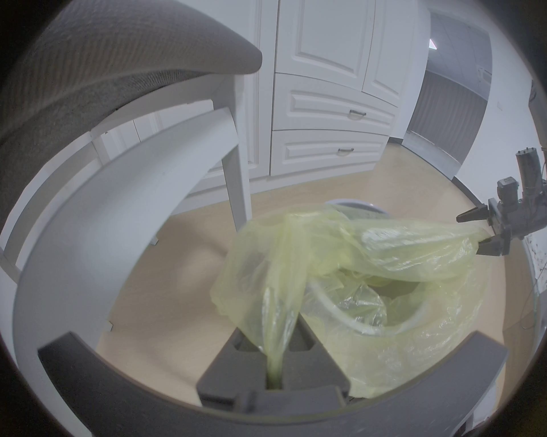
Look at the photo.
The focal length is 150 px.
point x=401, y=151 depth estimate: 143.1 cm
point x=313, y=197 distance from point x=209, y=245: 46.7 cm
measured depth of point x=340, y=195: 66.4 cm
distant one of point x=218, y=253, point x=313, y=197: point x=313, y=197
